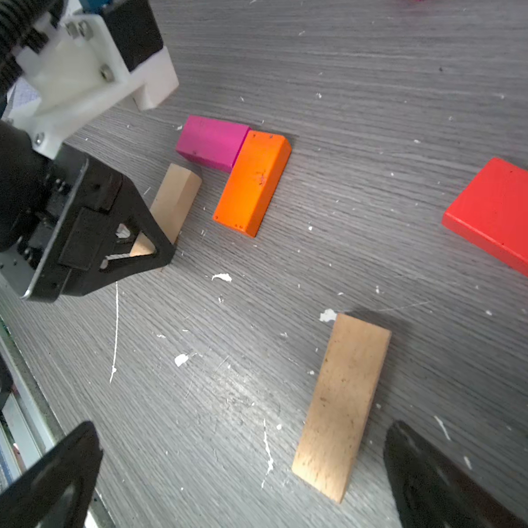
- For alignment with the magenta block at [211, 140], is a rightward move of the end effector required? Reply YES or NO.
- NO
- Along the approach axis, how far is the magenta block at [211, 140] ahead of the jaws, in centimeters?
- around 16.1 centimeters
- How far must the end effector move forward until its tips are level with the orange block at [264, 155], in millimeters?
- around 131 millimeters
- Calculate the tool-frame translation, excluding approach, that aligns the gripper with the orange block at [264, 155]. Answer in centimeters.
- 0.9 centimeters to the right, then 6.3 centimeters up
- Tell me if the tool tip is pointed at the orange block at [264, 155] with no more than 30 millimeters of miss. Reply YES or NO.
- NO
